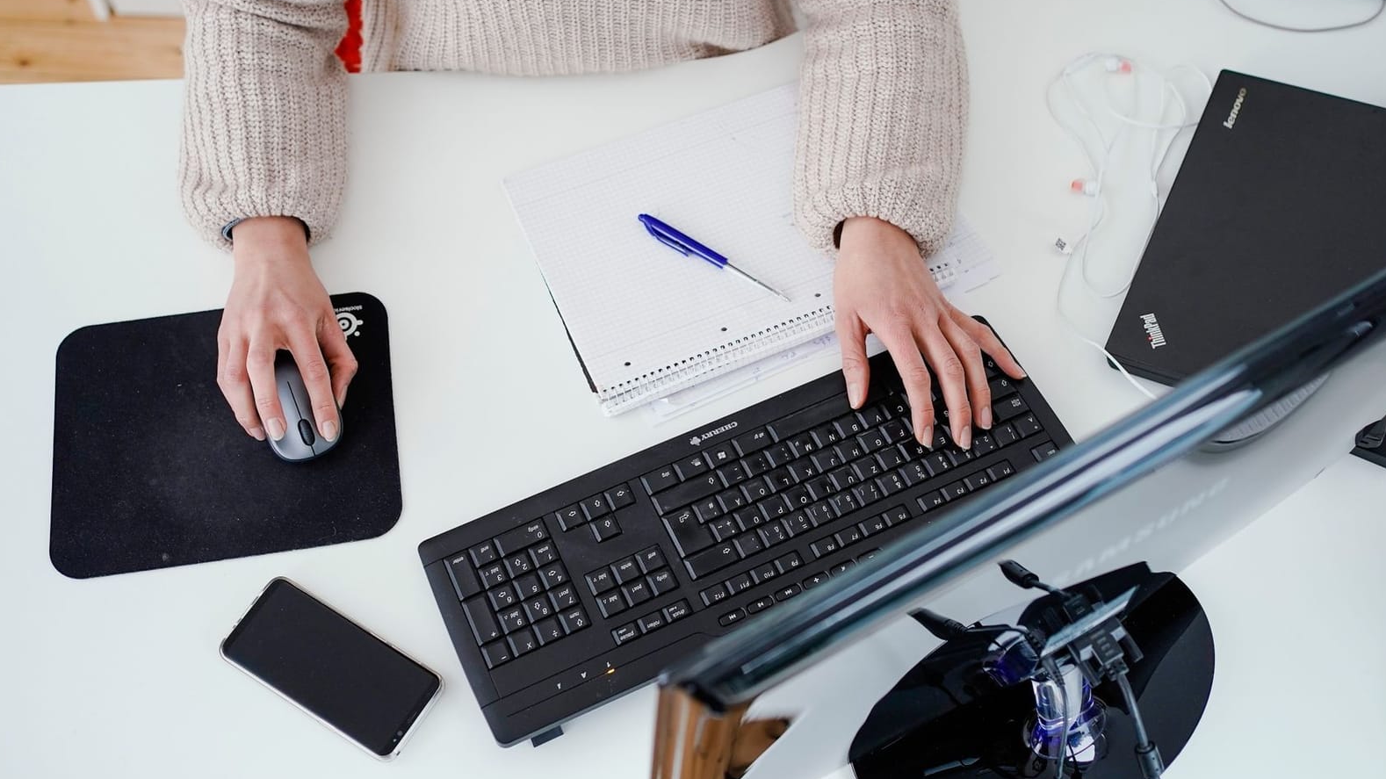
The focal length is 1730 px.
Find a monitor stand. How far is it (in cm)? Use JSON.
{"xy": [989, 727], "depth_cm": 111.4}
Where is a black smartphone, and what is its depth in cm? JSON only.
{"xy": [331, 668], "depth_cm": 111.0}
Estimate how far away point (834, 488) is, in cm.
118.3
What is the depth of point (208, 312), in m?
1.26
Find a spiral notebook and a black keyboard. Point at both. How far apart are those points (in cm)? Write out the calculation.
Spiral notebook: at (670, 291), depth ≈ 127.4 cm
Black keyboard: at (701, 537), depth ≈ 115.6 cm
Gap across the image ≈ 16.7 cm
Depth gap = 127.4 - 115.6 = 11.8 cm
Total distance = sqrt(gap across the image^2 + depth gap^2) = sqrt(16.7^2 + 11.8^2) = 20.4 cm
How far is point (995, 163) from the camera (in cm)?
137.6
